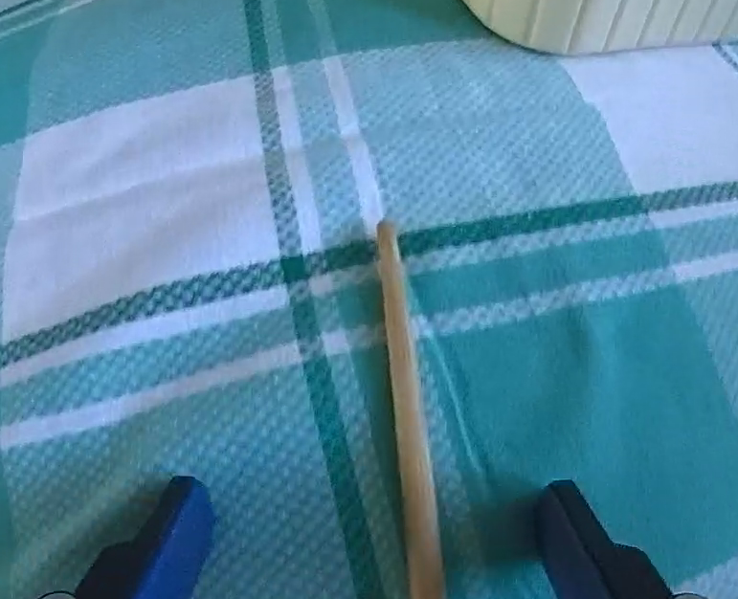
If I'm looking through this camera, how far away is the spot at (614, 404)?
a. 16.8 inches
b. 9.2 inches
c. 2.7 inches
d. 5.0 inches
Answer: d. 5.0 inches
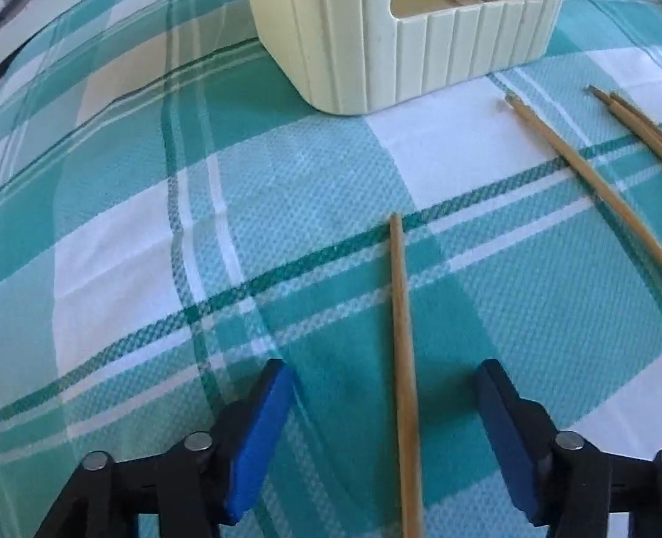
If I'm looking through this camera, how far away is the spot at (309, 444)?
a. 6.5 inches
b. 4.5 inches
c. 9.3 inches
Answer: b. 4.5 inches
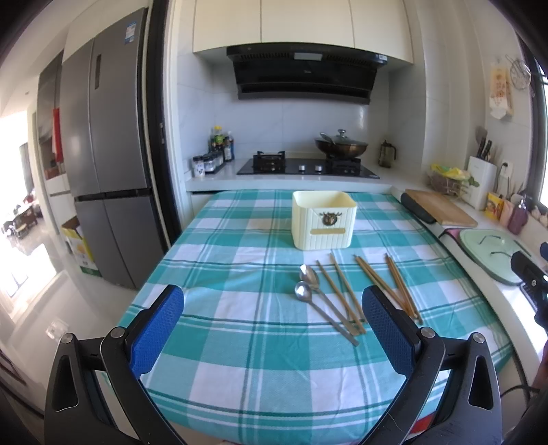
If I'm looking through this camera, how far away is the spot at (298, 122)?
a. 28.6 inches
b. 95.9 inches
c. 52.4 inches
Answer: c. 52.4 inches
